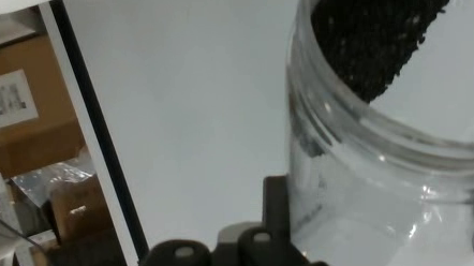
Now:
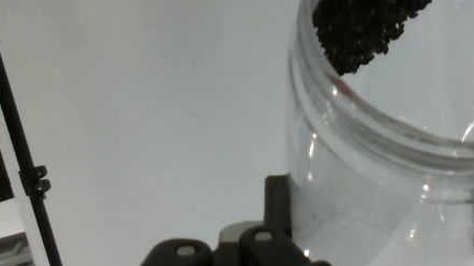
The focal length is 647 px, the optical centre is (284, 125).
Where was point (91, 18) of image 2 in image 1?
[192, 107]
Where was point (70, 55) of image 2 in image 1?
[175, 143]
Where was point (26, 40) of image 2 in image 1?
[135, 133]
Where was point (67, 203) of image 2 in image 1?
out of view
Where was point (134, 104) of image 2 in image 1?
[237, 184]
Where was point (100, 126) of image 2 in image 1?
[207, 208]
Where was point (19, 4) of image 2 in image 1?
[128, 102]
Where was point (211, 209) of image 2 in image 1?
out of view
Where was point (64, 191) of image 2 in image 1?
out of view
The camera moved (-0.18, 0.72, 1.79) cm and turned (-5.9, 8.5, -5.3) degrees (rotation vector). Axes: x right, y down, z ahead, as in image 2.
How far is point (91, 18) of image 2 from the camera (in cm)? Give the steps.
Same point in image 1: (192, 107)
Lens distortion: small
Corrected for the turn = (192, 107) rotated by (5.9, -8.5, 5.3) degrees = (95, 25)
Shift in y = 25 - 18 = 7 px, too small to triangulate
Estimated depth ≈ 100.7 cm
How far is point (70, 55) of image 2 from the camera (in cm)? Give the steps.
Same point in image 1: (175, 143)
Lens distortion: small
Corrected for the turn = (175, 143) rotated by (5.9, -8.5, 5.3) degrees = (74, 61)
Shift in y = 61 - 55 = 6 px, too small to triangulate
Estimated depth ≈ 101.4 cm
